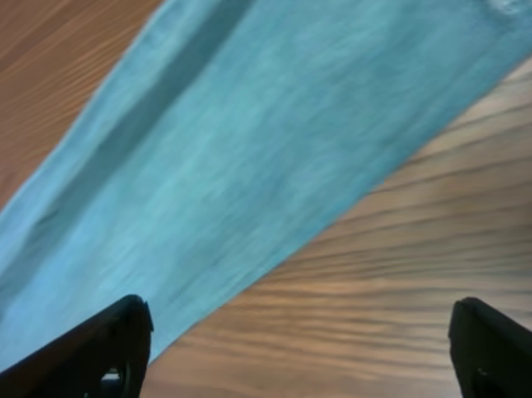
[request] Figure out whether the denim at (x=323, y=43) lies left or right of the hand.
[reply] right
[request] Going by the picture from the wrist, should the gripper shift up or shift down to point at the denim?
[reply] up
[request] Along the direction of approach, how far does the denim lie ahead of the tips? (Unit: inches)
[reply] around 5.2 inches
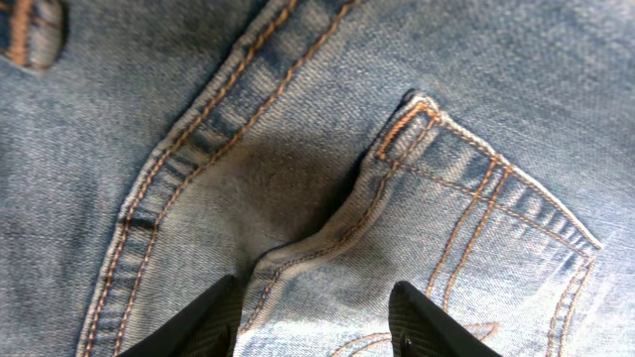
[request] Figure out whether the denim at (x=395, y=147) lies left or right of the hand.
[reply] right
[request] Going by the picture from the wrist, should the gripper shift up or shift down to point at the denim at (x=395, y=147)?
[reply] up
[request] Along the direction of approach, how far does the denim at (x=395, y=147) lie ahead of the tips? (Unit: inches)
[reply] around 0.8 inches
